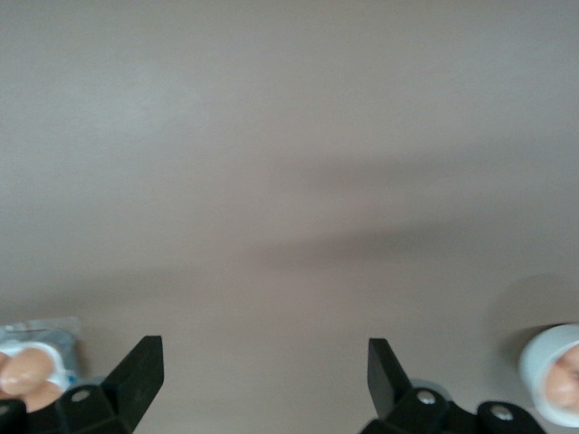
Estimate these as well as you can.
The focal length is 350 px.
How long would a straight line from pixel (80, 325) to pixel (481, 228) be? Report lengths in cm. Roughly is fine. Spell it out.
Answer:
forty-eight centimetres
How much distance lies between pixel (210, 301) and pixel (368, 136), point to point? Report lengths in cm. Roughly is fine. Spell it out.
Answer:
twenty-five centimetres
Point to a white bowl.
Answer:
(554, 375)
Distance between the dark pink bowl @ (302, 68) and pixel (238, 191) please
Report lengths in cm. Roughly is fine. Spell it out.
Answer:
no dark pink bowl visible
